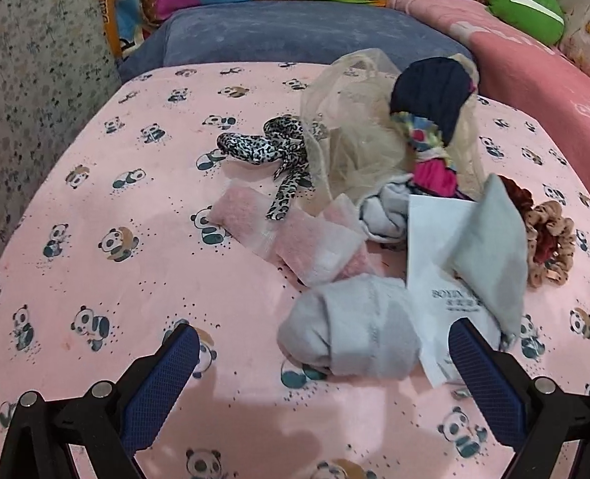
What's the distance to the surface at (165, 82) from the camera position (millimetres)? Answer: 362mm.
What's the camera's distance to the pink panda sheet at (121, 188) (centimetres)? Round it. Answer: 24cm.
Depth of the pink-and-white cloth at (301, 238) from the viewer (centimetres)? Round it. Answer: 18cm.
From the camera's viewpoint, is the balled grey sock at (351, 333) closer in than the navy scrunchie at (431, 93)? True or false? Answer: True.
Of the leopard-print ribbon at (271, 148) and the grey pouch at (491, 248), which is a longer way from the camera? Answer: The leopard-print ribbon.
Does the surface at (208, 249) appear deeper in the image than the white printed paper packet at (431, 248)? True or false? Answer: True.
